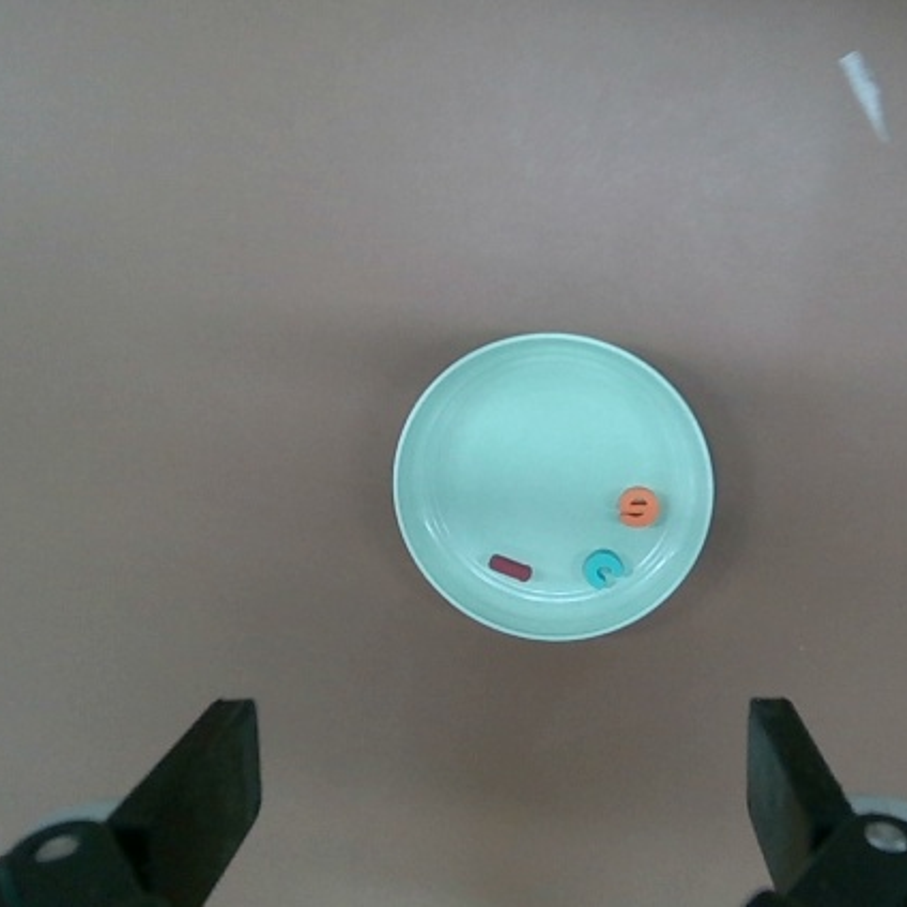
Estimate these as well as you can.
1. remaining fingertip advance to the green plate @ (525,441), in cm? Just the number.
37
